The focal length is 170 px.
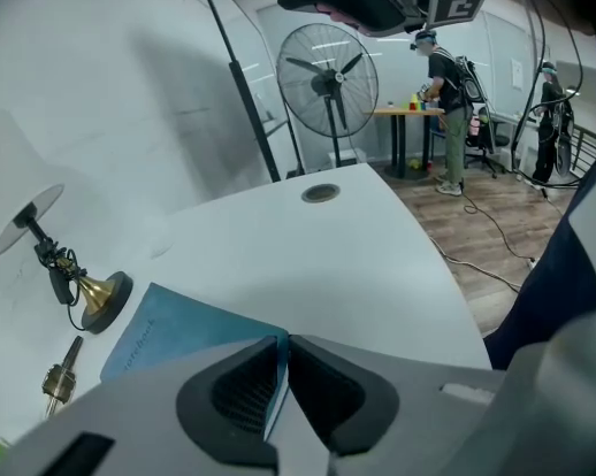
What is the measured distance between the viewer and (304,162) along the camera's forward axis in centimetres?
264.0

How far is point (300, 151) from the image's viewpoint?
253.3 cm

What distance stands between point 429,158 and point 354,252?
3.003m

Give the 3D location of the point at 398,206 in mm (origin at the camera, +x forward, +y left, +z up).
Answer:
(226, -140, 45)

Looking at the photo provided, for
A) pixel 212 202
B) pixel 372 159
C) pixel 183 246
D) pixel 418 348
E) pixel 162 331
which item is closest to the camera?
pixel 418 348

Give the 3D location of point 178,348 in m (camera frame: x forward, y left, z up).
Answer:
(0.123, 0.110, -0.104)

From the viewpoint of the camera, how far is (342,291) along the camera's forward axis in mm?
152

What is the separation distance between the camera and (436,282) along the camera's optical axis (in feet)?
0.435

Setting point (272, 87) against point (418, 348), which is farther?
point (272, 87)

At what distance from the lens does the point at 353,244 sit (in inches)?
7.59

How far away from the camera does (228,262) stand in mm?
219

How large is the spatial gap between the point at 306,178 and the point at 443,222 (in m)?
1.491

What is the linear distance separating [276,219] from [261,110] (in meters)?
0.620

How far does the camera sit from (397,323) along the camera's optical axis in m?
0.118

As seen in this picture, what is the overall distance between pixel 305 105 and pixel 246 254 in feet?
3.743

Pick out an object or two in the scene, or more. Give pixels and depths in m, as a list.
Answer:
- notebook (175, 338): 0.123 m

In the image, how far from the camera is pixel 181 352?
121 mm

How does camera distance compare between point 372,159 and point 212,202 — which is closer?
point 212,202
